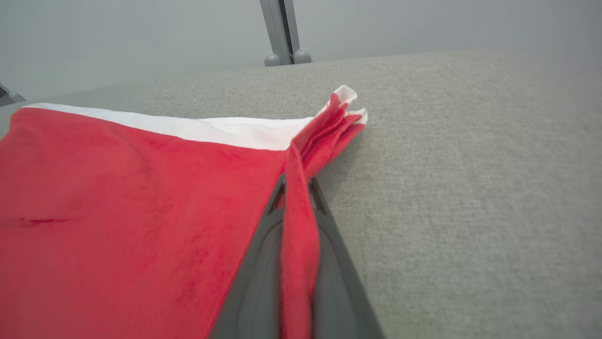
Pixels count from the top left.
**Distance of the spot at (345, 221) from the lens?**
12.4 cm

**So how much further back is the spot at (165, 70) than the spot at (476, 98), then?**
41.8 cm

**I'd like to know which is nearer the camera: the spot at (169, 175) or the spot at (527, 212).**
the spot at (527, 212)

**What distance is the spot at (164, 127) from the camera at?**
18.3 cm

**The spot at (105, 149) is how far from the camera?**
17.0 cm

